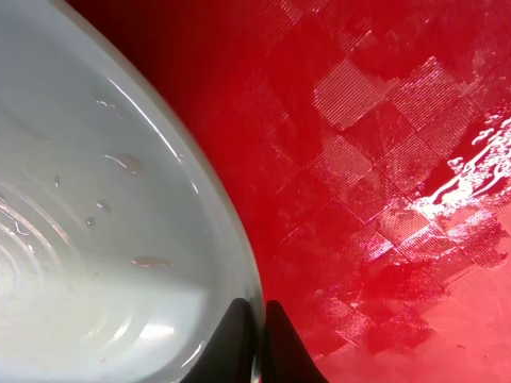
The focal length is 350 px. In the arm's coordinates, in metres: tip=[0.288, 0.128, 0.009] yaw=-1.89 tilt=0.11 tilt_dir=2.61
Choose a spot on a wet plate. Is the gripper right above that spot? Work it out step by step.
Wet plate: pixel (47, 214)
Where the gripper would land: (256, 284)
Gap right in the picture ≈ -0.062 m
Gap up in the picture ≈ 0.022 m
Picture right, in the arm's axes = (cos(yaw), sin(yaw)) = (cos(-1.89), sin(-1.89)) = (-0.314, -0.949)
Picture up, in the arm's axes = (-sin(yaw), cos(yaw)) = (0.949, -0.314)
Move = gap right · picture right + gap up · picture up = -0.062 · (-0.314, -0.949) + 0.022 · (0.949, -0.314) = (0.040, 0.052) m
Goal = tip + move = (0.288, 0.128) + (0.040, 0.052) = (0.328, 0.180) m
Length of the move = √(0.040² + 0.052²) = 0.066 m
Lined up (within 0.02 m)? 0.066 ≥ 0.02, so no
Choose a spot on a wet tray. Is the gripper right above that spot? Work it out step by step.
Wet tray: pixel (429, 160)
Where the gripper would land: (256, 284)
Gap right in the picture ≈ 0.043 m
Gap up in the picture ≈ 0.042 m
Picture right, in the arm's axes = (cos(yaw), sin(yaw)) = (cos(-1.89), sin(-1.89)) = (-0.314, -0.949)
Picture up, in the arm's axes = (-sin(yaw), cos(yaw)) = (0.949, -0.314)
Move = gap right · picture right + gap up · picture up = 0.043 · (-0.314, -0.949) + 0.042 · (0.949, -0.314) = (0.026, -0.054) m
Goal = tip + move = (0.288, 0.128) + (0.026, -0.054) = (0.314, 0.074) m
Length of the move = √(0.026² + (-0.054)²) = 0.060 m
Lined up (within 0.02 m)? 0.060 ≥ 0.02, so no
